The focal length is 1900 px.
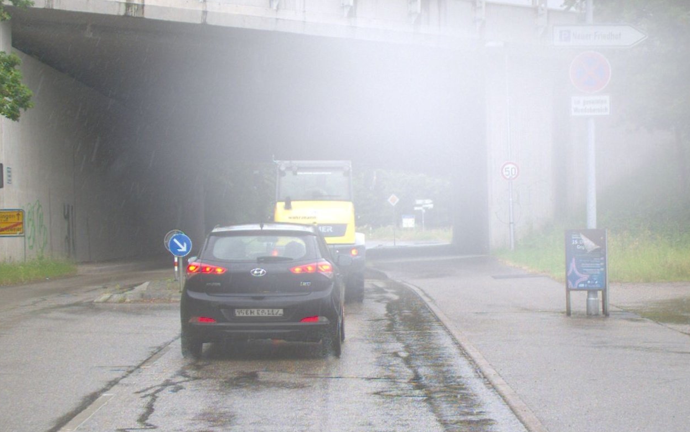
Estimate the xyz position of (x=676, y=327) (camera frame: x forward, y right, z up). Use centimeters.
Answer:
(2507, 437, -146)

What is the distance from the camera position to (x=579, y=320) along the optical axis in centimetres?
2756

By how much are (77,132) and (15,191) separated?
30.1 ft

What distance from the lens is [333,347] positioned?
19.7 metres

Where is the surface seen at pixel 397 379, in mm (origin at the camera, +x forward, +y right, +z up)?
(17814, 490, -1517)

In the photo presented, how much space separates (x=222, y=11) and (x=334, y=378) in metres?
39.3

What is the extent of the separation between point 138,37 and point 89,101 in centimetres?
804

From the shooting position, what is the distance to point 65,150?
198 feet

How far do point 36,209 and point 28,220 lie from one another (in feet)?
1.29

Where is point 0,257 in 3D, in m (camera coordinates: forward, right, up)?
(50.41, -9.18, -1.10)

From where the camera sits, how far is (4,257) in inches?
1963

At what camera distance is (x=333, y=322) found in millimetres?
19422

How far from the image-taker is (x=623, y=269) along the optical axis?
42.2 metres

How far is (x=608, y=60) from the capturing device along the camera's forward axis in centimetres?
2759

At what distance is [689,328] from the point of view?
24.9m

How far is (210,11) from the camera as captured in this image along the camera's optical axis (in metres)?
56.1
